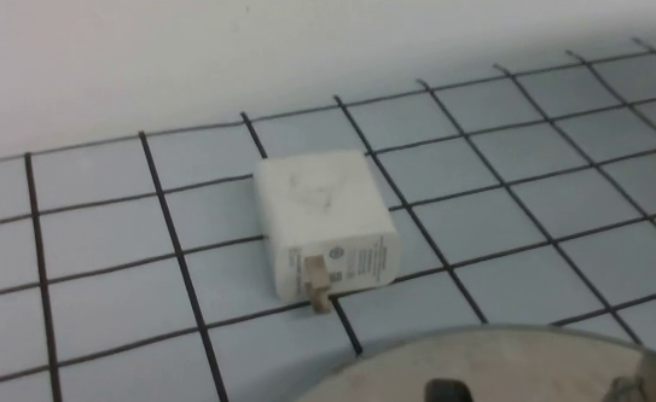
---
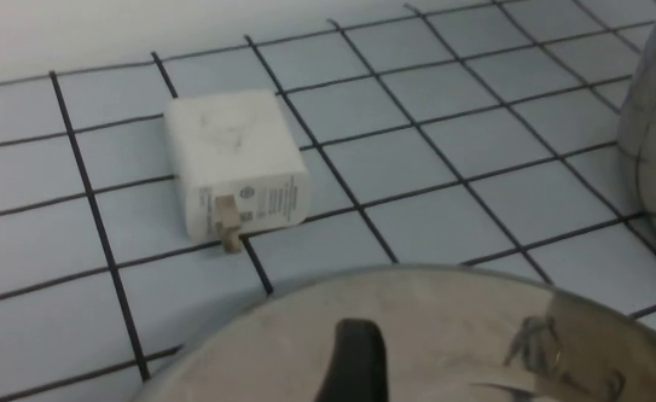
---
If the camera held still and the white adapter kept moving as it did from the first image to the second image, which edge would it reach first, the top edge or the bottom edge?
the top edge
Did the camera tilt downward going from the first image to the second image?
yes
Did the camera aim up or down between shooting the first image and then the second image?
down
